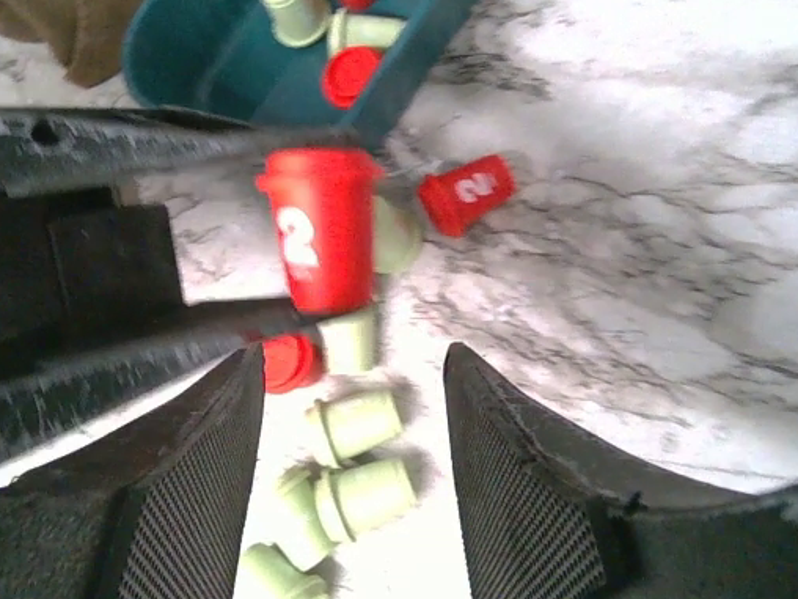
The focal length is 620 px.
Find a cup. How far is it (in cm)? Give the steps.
Location: (456, 198)
Edges: (427, 214), (510, 173)
Size in the image = √((510 − 427)² + (214 − 173)²) = 93 px
True size ≈ 4.6 cm
Distance = focal length × true size ÷ size in the image = 620 × 4.6 ÷ 93 = 30.7 cm
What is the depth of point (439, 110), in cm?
35.4
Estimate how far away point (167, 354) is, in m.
0.169
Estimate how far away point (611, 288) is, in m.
0.301
